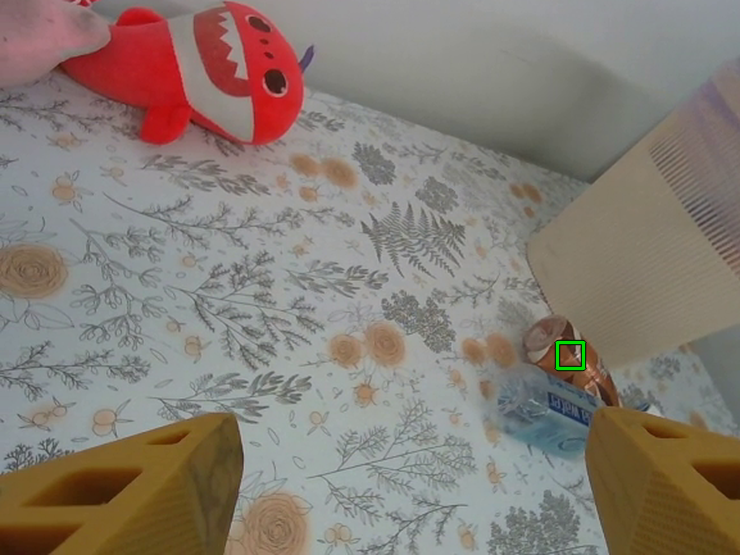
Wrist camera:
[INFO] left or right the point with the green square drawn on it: right
